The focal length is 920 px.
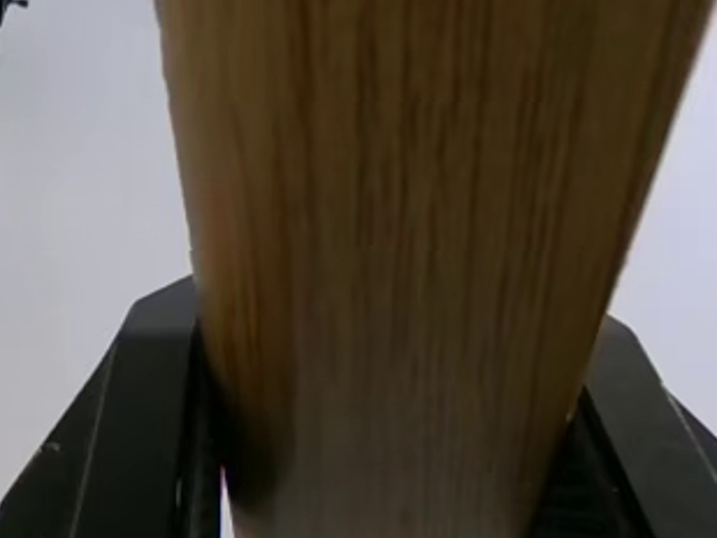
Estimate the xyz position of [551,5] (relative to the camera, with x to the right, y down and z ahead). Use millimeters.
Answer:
(10, -14, 50)

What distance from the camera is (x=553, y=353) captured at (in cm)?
6.5

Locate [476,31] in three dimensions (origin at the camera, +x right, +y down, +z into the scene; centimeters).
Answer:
(0.6, -1.3, 5.1)

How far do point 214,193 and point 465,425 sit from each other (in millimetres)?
27

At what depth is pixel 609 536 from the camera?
0.066 metres

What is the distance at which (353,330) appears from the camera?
0.208ft

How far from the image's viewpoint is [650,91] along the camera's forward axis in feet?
0.178

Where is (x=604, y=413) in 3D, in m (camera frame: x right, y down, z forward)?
(0.018, 0.011, 0.071)

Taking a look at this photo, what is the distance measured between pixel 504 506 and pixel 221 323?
0.030m

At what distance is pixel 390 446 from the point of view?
7.3 cm

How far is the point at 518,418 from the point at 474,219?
0.064 feet

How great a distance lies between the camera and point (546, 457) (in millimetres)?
73

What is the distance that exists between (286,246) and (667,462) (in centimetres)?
3.1

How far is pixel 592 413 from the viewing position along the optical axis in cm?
7.2

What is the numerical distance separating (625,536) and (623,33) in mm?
33

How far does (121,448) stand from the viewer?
0.064 meters

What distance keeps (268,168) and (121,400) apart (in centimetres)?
2.4

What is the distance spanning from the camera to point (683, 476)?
0.066 metres
